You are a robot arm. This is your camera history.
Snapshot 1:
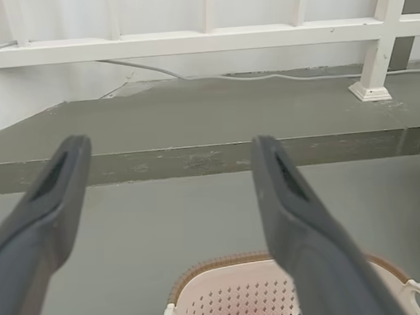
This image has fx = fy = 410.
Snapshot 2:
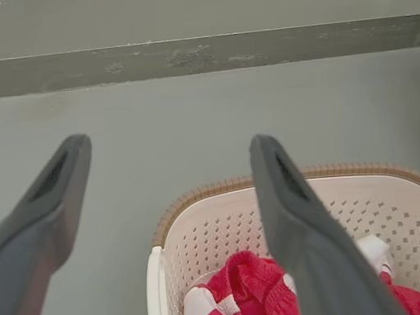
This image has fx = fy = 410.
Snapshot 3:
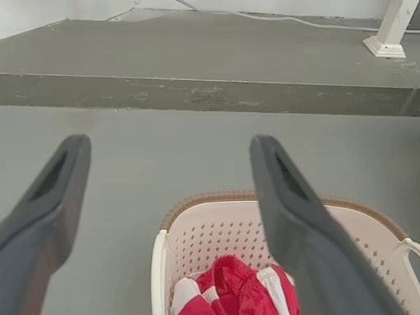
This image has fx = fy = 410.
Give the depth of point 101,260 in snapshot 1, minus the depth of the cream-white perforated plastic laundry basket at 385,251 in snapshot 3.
16.7 centimeters

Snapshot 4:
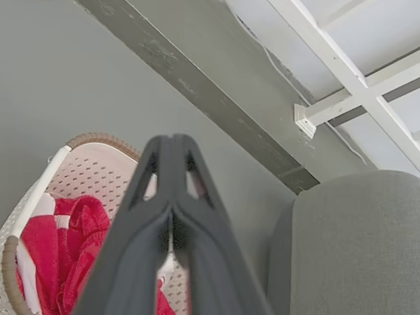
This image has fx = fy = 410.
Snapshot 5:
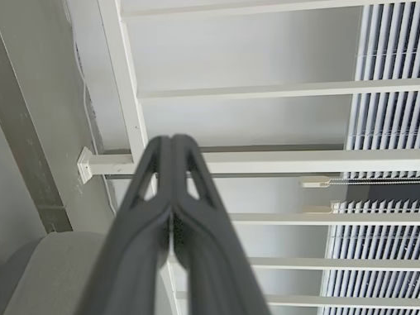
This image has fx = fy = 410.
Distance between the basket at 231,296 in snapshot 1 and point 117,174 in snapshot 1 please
38.4 centimeters

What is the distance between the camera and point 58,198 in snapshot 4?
51.1 centimeters

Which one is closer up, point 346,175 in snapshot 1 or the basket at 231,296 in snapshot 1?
the basket at 231,296 in snapshot 1

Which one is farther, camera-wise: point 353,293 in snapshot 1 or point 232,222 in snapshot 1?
point 232,222 in snapshot 1

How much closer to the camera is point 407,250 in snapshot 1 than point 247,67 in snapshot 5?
32.1 centimeters

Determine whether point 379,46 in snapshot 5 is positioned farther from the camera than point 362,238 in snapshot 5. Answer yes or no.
no

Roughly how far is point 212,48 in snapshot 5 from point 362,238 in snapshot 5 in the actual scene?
66.5 centimeters

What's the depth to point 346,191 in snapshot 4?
72.2 centimeters

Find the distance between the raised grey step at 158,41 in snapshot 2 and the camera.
63.9 centimeters

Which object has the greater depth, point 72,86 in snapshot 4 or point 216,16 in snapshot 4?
point 216,16 in snapshot 4

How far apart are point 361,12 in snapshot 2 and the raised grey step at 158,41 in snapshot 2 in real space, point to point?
35.5 centimeters

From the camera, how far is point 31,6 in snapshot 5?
76.0 centimeters

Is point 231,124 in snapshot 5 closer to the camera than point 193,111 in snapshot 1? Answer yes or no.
no

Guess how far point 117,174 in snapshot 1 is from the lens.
81.2 centimeters

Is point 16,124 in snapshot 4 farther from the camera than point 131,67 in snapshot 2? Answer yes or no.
no

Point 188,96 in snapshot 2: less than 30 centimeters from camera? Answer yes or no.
no

